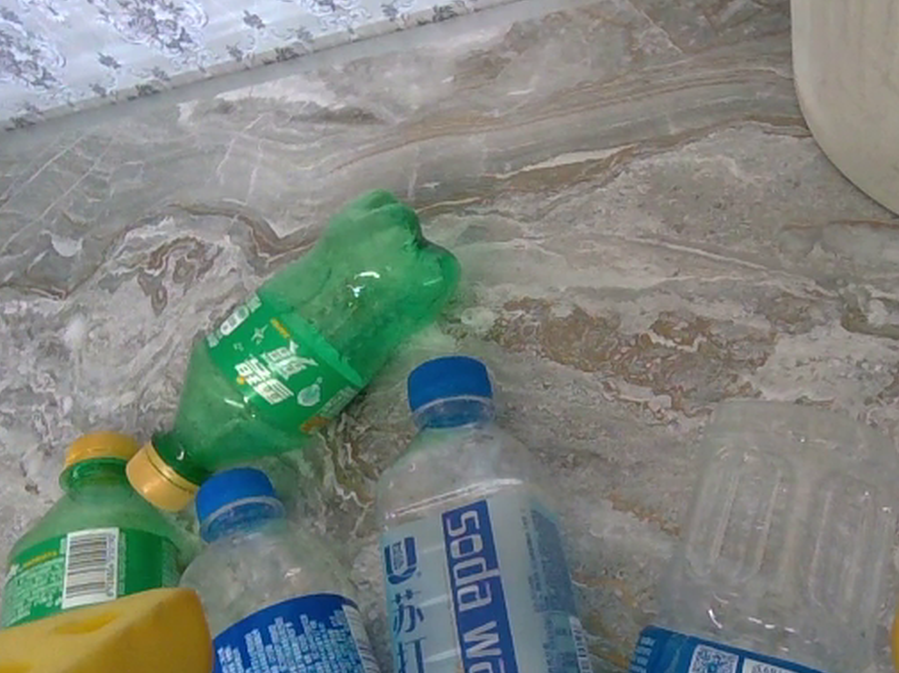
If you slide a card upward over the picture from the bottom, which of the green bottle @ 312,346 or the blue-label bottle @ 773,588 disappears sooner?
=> The blue-label bottle.
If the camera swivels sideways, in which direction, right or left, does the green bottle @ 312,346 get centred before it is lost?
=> Left.
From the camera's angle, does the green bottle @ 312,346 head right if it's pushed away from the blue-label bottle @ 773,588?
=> No.
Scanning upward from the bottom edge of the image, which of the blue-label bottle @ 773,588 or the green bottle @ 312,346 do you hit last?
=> The green bottle.
